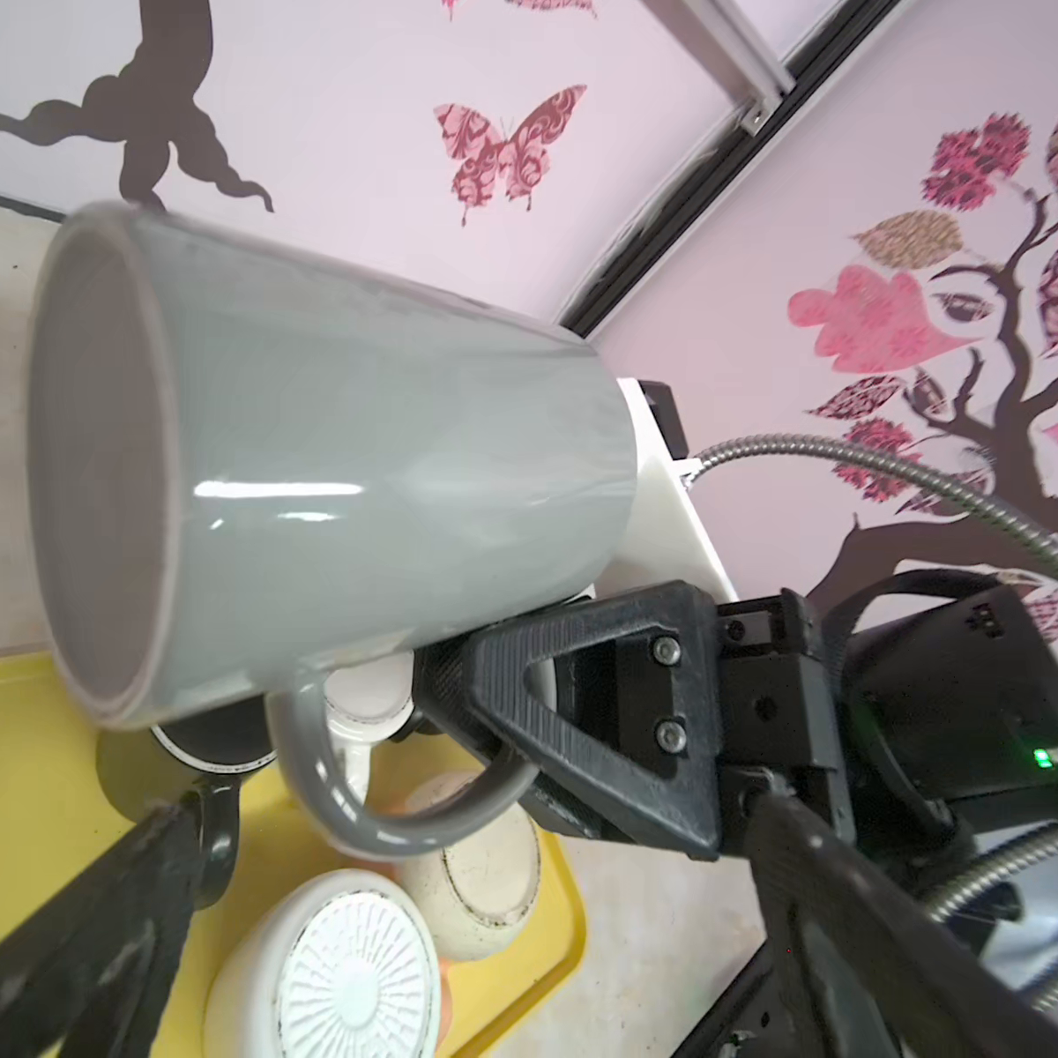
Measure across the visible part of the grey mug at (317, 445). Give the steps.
Real size ≈ 6.9 cm
Opposite edges: (235, 700), (373, 273)
Apparent size = √((373 - 235)² + (700 - 273)²) = 449 px
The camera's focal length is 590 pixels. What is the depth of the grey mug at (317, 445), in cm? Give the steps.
Depth = focal length · real size / apparent size = 590 · 6.9 / 449 = 9.1 cm
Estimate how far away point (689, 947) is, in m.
0.492
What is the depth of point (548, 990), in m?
0.386
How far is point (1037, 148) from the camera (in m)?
0.560
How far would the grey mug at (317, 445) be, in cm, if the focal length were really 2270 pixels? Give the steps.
Depth = focal length · real size / apparent size = 2270 · 6.9 / 449 = 34.9 cm
